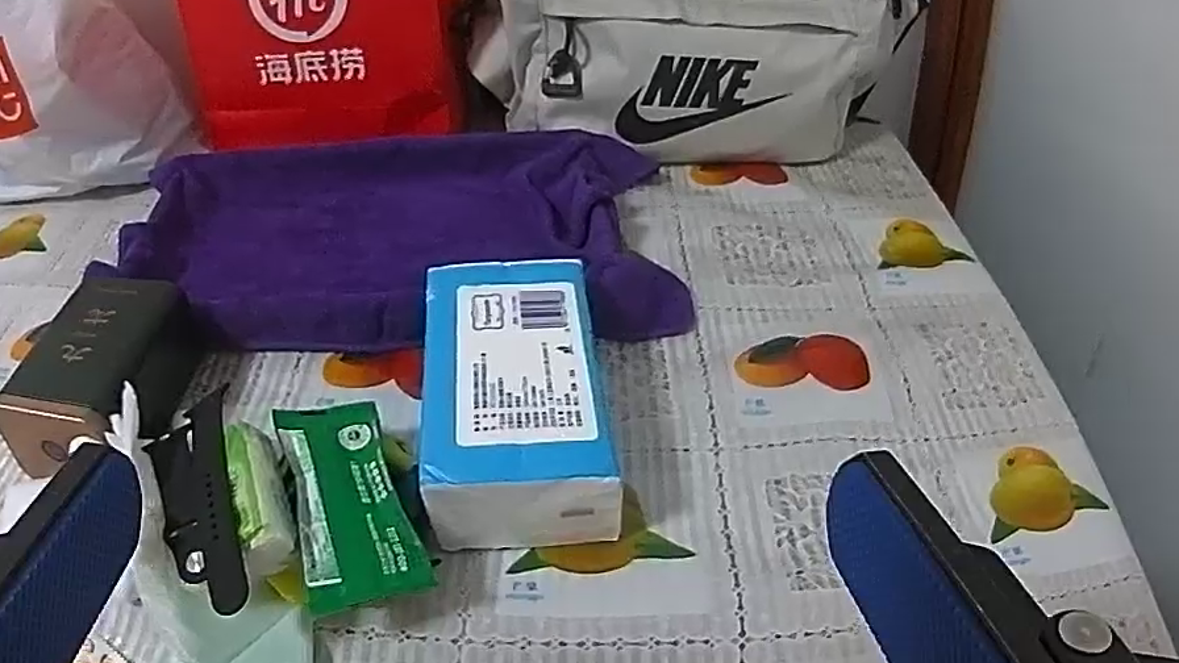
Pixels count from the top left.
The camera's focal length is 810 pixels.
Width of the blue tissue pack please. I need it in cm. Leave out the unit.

8.8

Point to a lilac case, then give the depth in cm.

Lilac case not visible.

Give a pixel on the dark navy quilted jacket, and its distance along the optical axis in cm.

Can't see any dark navy quilted jacket.

